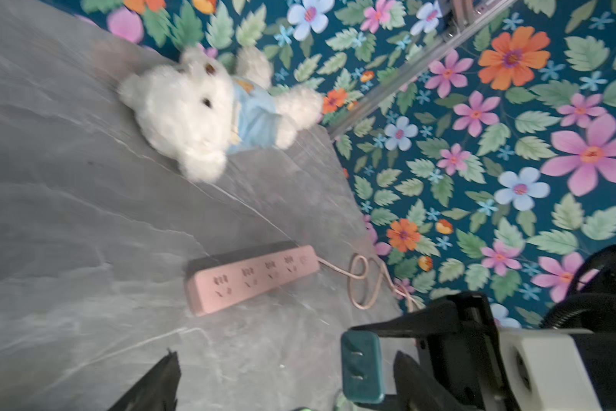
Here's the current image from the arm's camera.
To have a horizontal scan of the image reach the pink power strip at (250, 281) before the teal charger plug at (362, 366), should it begin at the left or right edge? Answer: Left.
If a flash went off at the camera, which object would its light reach first, the teal charger plug at (362, 366) or the pink power strip at (250, 281)? Answer: The teal charger plug.
If you're looking at the pink power strip at (250, 281) in the image and want to look at the teal charger plug at (362, 366) next, which way do you shift your gaze, left or right? Answer: Right.
